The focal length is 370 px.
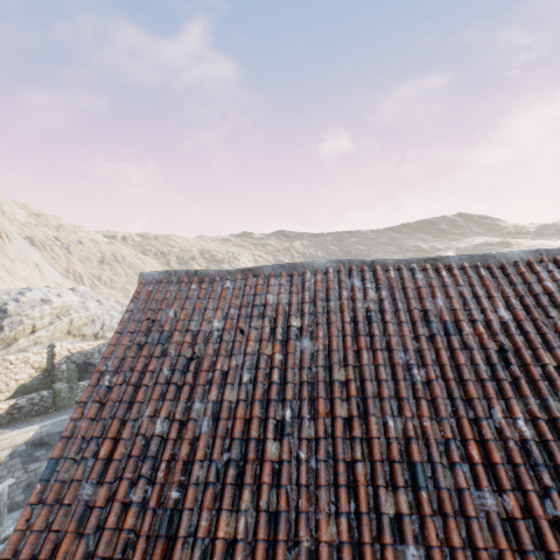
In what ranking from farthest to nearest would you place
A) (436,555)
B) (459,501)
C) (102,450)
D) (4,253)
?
(4,253), (102,450), (459,501), (436,555)

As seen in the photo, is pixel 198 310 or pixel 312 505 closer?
pixel 312 505

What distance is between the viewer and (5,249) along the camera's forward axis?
7623 cm

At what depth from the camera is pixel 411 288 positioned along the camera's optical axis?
552cm

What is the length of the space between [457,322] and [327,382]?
1.92 m

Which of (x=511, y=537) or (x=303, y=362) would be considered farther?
(x=303, y=362)

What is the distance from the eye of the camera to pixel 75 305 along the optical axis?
29952mm

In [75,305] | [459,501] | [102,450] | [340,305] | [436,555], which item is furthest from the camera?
[75,305]

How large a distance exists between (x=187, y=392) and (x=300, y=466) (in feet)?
5.44

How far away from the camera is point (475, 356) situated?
4564 mm

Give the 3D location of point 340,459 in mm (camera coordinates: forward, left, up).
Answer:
(3950, -608, -1793)

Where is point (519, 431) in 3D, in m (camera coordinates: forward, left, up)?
(3.94, -2.43, -1.52)

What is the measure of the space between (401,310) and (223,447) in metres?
2.86

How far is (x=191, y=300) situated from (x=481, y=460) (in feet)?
13.9

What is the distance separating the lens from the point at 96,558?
365 centimetres

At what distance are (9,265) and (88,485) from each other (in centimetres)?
8483

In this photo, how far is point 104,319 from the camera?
3005 centimetres

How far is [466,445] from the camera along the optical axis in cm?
391

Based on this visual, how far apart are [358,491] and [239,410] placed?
1.51 metres

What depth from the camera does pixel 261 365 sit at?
16.0 feet

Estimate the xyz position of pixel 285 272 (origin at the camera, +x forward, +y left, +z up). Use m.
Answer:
(6.11, -0.09, 0.14)

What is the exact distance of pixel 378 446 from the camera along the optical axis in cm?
400

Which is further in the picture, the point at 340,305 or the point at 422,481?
the point at 340,305
